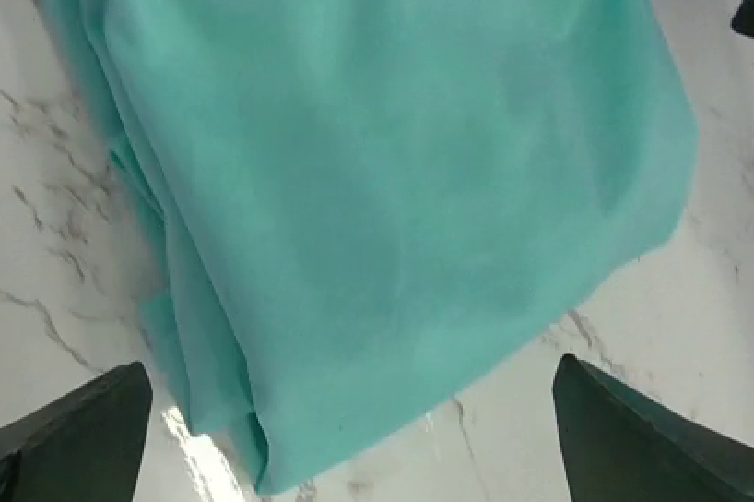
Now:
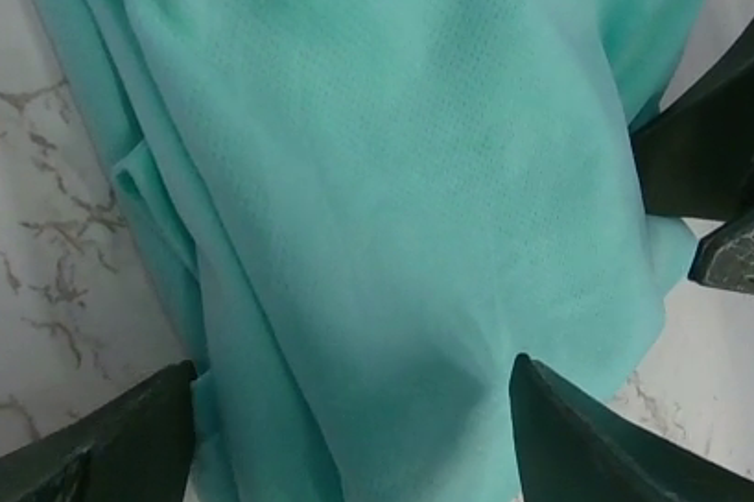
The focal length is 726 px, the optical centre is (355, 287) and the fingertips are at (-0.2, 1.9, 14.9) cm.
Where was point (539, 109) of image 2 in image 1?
[436, 99]
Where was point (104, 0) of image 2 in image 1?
[99, 41]
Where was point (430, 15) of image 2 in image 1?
[331, 36]
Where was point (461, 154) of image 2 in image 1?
[369, 139]
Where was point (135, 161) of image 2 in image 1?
[119, 145]
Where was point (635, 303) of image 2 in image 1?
[546, 255]
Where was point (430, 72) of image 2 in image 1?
[337, 77]
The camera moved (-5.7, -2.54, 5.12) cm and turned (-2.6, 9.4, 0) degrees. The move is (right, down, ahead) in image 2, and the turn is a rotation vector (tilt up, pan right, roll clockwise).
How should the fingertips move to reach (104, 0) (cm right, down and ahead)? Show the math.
In image 1: (99, 41)
Lens distortion: small
Corrected for the turn = (99, 41) rotated by (2.6, -9.4, 0) degrees = (-51, -17)
Shift in x = -51 − 104 = -155 px
Pixels from centre = -51 − 355 = -406 px
Depth = (focal length × move right − pixels from centre × move ahead) ÷ shift = (726 × (-5.7) − (-406) × 5.12) ÷ (-155) = (-4138.2 − (-2078.72)) ÷ (-155) = -2059.48 ÷ (-155) = 13.3 cm
Right of the camera = (x − centre x) × depth ÷ focal length = (104 − 355) × 13.3 ÷ 726 = -4.6 cm
Down from the camera = (y − centre y) × depth ÷ focal length = (0 − 287) × 13.3 ÷ 726 = -5.3 cm
From the fingertips = (right, down, depth) − fingertips = (-4.6, -5.3, 13.3) − (-0.2, 1.9, 14.9) = (-4.4, -7.2, -1.6) cm
Between the fingers? no
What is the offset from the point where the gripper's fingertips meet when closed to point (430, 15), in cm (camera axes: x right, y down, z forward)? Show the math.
In image 1: (331, 36)
Lens distortion: small
Corrected for the turn = (331, 36) rotated by (2.6, -9.4, 0) degrees = (209, -7)
Shift in x = 209 − 430 = -221 px
Pixels from centre = 209 − 355 = -146 px
Depth = (focal length × move right − pixels from centre × move ahead) ÷ shift = (726 × (-5.7) − (-146) × 5.12) ÷ (-221) = (-4138.2 − (-747.52)) ÷ (-221) = -3390.68 ÷ (-221) = 15.3 cm
Right of the camera = (x − centre x) × depth ÷ focal length = (430 − 355) × 15.3 ÷ 726 = 1.6 cm
Down from the camera = (y − centre y) × depth ÷ focal length = (15 − 287) × 15.3 ÷ 726 = -5.7 cm
From the fingertips = (right, down, depth) − fingertips = (1.6, -5.7, 15.3) − (-0.2, 1.9, 14.9) = (1.8, -7.6, 0.4) cm
Between the fingers? no
